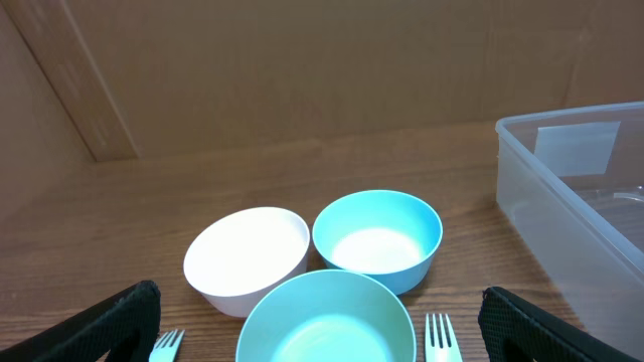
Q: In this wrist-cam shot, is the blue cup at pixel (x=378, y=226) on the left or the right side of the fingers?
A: Right
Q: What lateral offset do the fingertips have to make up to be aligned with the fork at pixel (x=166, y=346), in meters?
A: 0.130 m to the left
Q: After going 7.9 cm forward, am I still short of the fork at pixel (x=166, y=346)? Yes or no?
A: Yes
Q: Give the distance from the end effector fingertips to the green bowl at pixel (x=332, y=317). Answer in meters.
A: 0.195 m
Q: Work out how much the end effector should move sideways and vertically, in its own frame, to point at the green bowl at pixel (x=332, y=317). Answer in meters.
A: 0.009 m to the right, 0.149 m down
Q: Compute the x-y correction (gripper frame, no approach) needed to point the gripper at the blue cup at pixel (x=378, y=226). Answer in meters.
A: 0.063 m to the right, 0.136 m down
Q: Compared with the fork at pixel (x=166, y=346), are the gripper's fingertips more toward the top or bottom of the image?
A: Top
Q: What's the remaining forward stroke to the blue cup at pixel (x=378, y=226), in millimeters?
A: 240 mm
